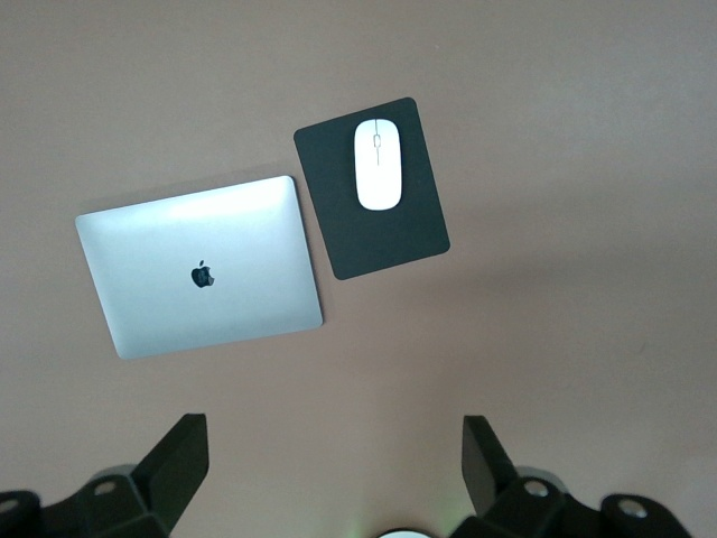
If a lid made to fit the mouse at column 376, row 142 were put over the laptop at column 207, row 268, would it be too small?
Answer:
yes
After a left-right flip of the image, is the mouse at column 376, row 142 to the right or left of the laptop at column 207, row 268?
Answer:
left
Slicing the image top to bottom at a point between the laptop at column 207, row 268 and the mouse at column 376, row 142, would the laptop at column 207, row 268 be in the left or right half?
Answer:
left
